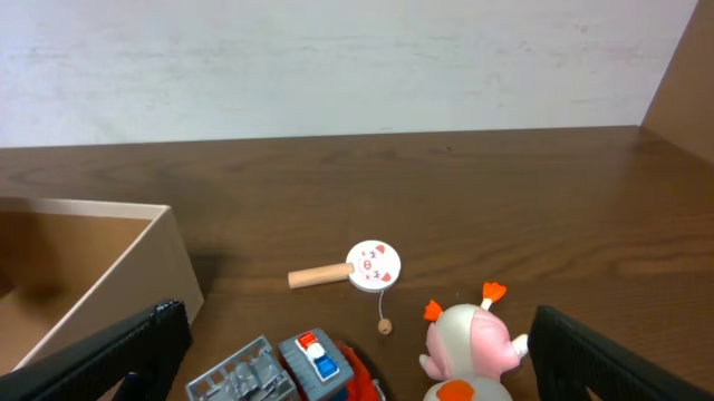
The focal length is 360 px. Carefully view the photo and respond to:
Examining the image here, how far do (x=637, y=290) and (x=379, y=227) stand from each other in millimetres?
243

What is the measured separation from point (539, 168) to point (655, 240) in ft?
0.55

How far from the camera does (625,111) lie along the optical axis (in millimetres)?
622

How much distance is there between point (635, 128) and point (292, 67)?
59.6cm

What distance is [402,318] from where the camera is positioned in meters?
0.30

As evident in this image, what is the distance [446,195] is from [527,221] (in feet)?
0.32

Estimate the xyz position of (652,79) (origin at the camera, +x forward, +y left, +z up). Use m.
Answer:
(0.592, -0.493, 0.198)

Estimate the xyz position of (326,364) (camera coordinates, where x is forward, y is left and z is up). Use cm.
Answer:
(18.9, 1.4, -8.7)

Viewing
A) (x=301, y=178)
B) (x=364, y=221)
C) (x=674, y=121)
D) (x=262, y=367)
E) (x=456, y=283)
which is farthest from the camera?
(x=674, y=121)

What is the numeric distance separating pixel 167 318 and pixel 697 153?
725mm

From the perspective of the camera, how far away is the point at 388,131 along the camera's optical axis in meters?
0.62

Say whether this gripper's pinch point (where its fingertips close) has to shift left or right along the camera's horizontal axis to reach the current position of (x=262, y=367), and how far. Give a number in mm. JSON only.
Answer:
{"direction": "left", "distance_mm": 44}

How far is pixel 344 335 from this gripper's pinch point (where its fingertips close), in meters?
0.20

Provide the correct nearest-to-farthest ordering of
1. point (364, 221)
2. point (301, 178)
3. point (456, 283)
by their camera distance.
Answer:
1. point (456, 283)
2. point (364, 221)
3. point (301, 178)

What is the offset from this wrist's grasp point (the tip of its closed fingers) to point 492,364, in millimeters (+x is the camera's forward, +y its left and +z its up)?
(124, -84, -66)

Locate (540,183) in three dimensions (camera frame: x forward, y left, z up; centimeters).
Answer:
(47.6, -24.7, 2.1)

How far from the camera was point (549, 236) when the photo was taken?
38.3 cm

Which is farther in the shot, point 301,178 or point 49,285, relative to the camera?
point 301,178

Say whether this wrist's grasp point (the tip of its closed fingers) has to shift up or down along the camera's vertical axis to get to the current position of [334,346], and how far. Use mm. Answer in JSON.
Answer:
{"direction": "down", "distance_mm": 48}

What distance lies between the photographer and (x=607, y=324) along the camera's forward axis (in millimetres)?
289

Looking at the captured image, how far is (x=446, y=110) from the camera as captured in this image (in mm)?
604

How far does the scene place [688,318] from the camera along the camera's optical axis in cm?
29.4

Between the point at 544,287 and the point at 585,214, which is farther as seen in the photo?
the point at 585,214

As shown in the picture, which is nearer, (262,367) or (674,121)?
(262,367)

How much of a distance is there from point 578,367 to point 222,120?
1.977 feet

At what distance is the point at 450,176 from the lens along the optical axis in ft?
1.62

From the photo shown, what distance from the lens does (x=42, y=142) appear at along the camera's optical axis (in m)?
0.59
